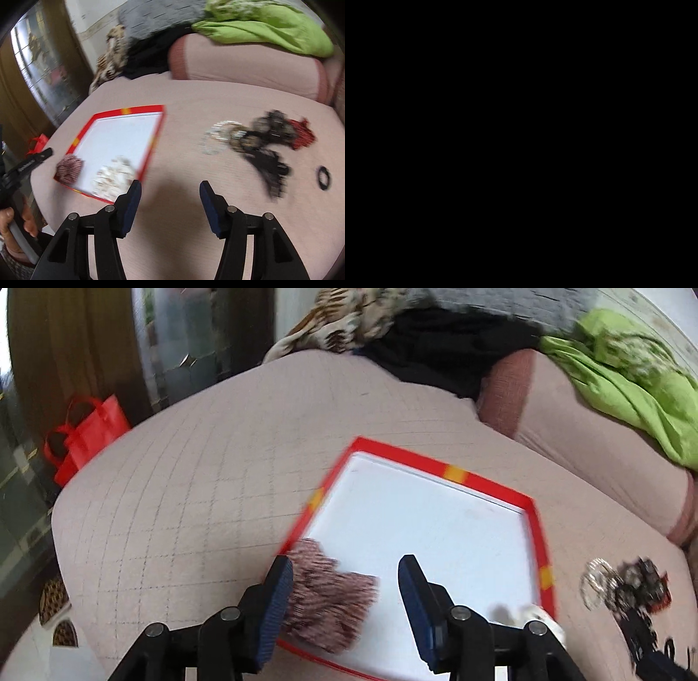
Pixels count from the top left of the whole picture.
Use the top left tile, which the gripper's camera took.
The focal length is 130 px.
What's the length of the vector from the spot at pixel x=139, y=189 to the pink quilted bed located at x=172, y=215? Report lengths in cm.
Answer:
Just about 10.3 centimeters.
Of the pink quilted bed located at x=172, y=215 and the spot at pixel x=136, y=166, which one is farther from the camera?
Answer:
The spot at pixel x=136, y=166 is deeper.
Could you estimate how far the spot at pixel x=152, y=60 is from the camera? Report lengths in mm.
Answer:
557 millimeters from the camera.
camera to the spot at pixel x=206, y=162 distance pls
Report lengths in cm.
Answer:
Depth: 23.4 centimeters.
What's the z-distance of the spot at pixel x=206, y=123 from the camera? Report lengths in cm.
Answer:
The spot at pixel x=206, y=123 sits about 30.1 centimeters away.
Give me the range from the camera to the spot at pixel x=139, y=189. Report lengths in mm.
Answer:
Maybe 110 millimeters.
